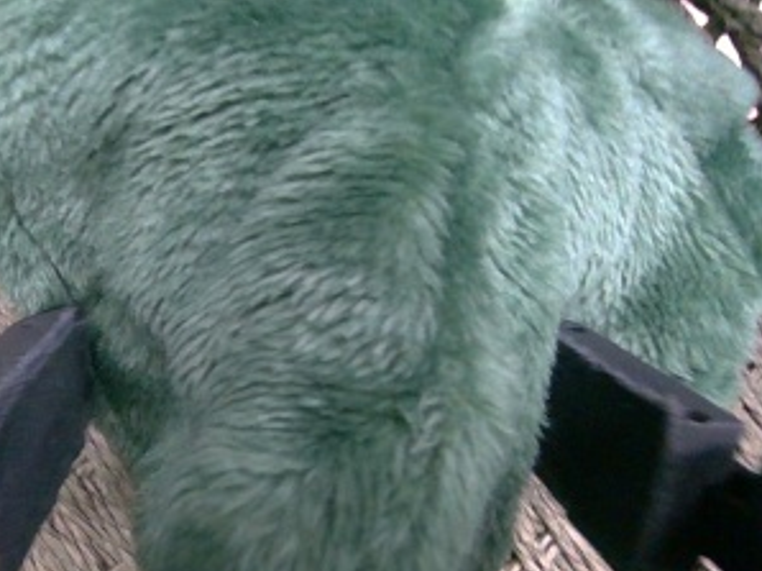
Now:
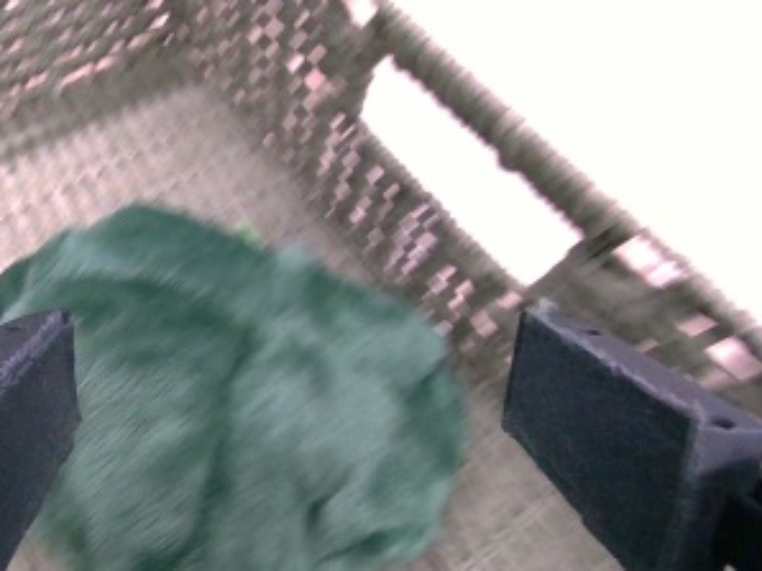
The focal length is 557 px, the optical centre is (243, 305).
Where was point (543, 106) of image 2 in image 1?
out of view
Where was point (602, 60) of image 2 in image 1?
out of view
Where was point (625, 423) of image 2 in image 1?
on the gripper
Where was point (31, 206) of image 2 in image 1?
out of view
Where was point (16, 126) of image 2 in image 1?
out of view
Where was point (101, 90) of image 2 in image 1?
out of view
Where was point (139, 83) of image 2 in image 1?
out of view
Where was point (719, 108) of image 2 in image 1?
out of view
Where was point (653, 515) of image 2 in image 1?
on the gripper
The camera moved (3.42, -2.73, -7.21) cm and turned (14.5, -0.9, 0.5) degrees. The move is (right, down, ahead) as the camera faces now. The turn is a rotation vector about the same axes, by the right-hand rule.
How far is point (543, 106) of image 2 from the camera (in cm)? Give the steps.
In image 1: out of view, so can't triangulate
Depth by eye: about 29.9 cm
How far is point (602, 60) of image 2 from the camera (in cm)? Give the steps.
In image 1: out of view, so can't triangulate
Depth by eye: about 31.5 cm
